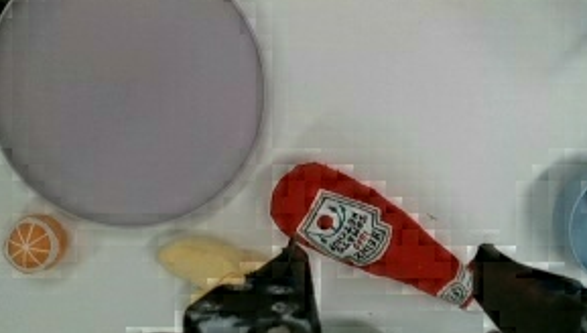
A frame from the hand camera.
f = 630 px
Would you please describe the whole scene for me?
The photo looks down on a white surface holding a ketchup bottle, a pale yellow object, a small orange item and a large grayish round item, with part of something blue at the right edge. Dark gripper fingers reach in from the bottom, close to the bottle.
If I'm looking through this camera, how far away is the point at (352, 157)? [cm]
~54.5 cm
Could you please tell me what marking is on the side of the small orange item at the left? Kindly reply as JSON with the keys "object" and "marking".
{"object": "small orange item", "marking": "citrus slice pattern with segments divided by pale lines"}
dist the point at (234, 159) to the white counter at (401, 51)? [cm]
~17.2 cm
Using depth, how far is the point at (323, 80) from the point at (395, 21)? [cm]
~8.1 cm
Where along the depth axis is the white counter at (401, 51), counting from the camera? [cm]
~54.7 cm
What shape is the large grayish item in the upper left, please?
Round, like a disc.
